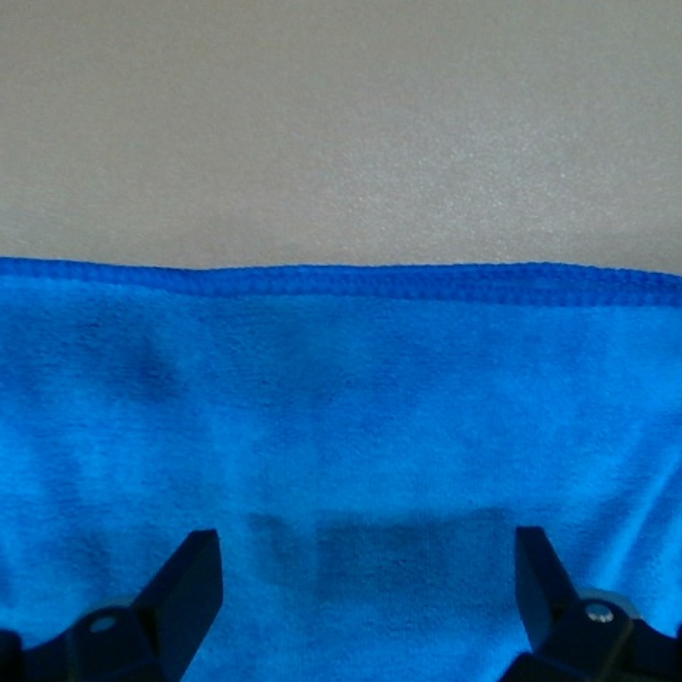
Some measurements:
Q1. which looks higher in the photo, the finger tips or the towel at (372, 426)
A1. The towel at (372, 426).

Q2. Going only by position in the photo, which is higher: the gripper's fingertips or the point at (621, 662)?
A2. The gripper's fingertips.

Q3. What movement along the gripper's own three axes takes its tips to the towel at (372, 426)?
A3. Right 2 mm, then up 37 mm, then back 3 mm.

